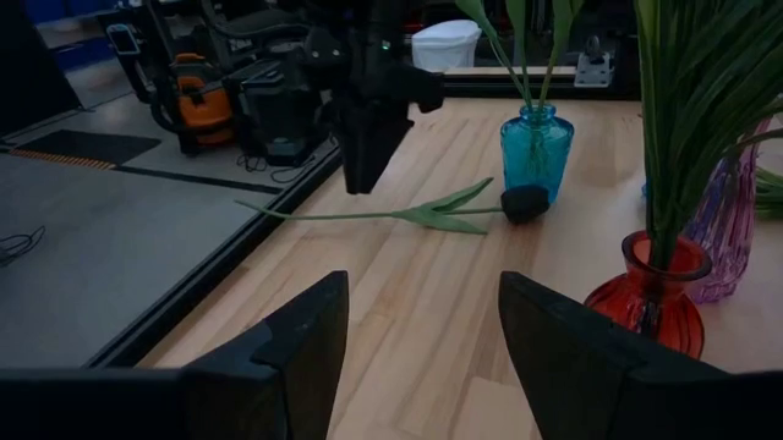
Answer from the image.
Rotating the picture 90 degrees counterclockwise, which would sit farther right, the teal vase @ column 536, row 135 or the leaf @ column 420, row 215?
the leaf
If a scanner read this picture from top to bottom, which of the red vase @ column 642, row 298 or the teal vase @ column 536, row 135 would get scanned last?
the red vase
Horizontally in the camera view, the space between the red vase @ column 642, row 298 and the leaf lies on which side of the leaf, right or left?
right
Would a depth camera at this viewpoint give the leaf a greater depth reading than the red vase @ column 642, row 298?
yes
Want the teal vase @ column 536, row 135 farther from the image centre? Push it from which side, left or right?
left
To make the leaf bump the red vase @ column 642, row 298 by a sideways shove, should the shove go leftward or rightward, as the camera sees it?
rightward
